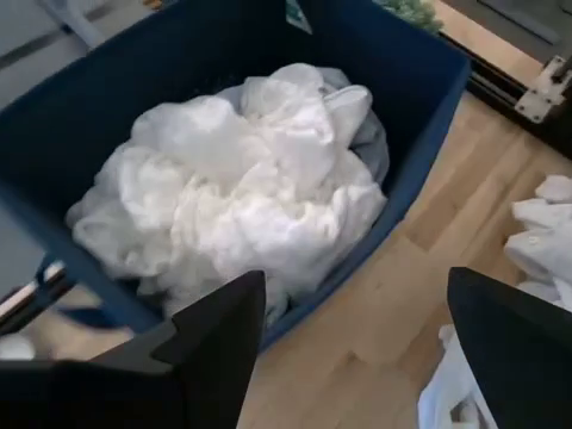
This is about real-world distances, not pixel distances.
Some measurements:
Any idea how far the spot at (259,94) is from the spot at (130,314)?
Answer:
Around 25.6 cm
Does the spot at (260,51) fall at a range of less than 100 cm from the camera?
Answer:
Yep
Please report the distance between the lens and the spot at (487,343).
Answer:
Around 8.2 cm
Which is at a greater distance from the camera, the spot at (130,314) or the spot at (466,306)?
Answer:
The spot at (130,314)
